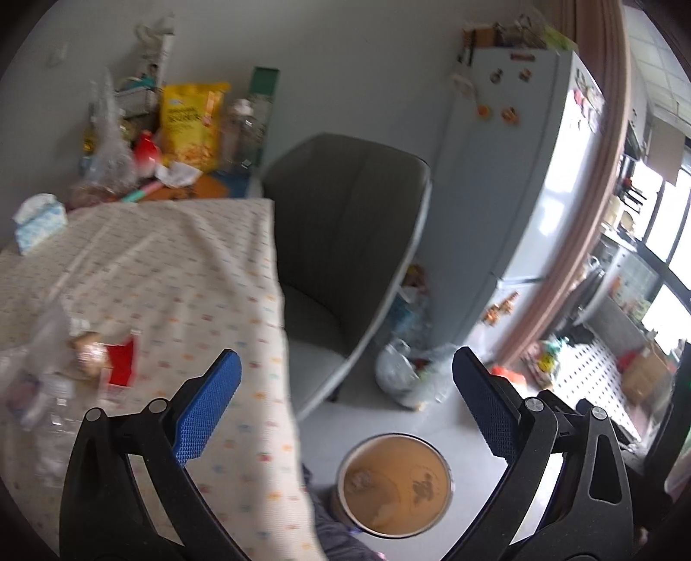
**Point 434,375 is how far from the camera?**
That's 89.2 centimetres.

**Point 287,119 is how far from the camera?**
That's 83.1 centimetres.

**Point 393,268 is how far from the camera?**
That's 54.5 centimetres.

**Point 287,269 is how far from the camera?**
That's 78.9 centimetres.

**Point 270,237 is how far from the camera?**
That's 43.6 centimetres.

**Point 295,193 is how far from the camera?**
That's 69.9 centimetres.

